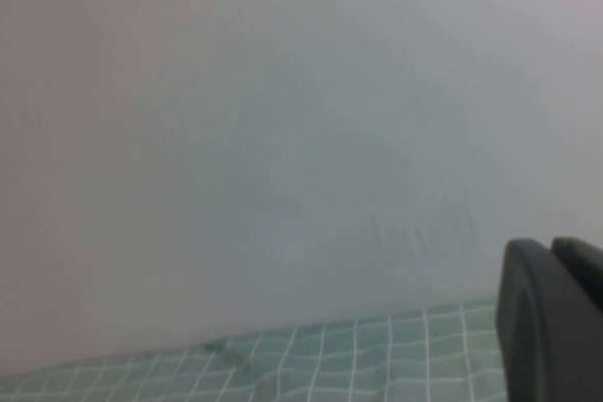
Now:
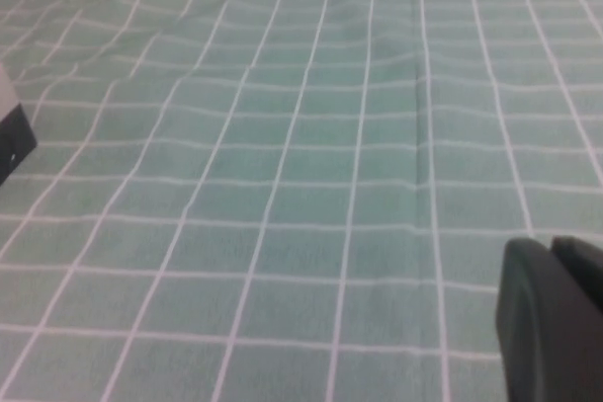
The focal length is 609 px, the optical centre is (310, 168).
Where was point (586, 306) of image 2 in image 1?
on the gripper
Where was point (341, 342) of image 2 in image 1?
out of view
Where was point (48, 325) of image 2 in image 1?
out of view
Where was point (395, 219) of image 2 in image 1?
out of view
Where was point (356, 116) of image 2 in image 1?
out of view
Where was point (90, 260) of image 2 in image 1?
out of view
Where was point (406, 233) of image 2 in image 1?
out of view
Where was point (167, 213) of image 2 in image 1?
out of view
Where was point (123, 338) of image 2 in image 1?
out of view
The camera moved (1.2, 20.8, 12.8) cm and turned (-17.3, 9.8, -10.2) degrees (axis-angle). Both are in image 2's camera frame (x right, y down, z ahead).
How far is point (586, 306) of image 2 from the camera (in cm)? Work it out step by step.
In image 1: it moves with the camera, so can't triangulate
Depth by eye ≈ 8.8 cm
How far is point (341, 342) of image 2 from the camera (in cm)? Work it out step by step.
In image 1: out of view, so can't triangulate
Depth by eye ≈ 27.2 cm
